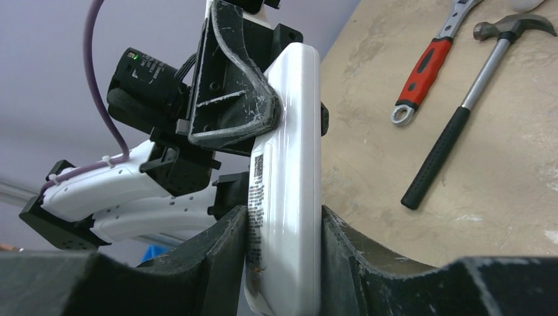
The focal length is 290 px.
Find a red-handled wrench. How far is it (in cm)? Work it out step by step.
Position in the image: (423, 76)
Edges: (423, 53), (441, 64)
Apparent size = √((441 - 423)² + (64 - 53)²) = 21 px
True size ≈ 3.0 cm
Depth = focal length · true size / apparent size = 290 · 3.0 / 21 = 41.4 cm
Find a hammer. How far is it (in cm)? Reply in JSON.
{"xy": [508, 29], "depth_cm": 30.9}
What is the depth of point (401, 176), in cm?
35.8
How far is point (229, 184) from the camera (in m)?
0.412
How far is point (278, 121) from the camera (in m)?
0.132
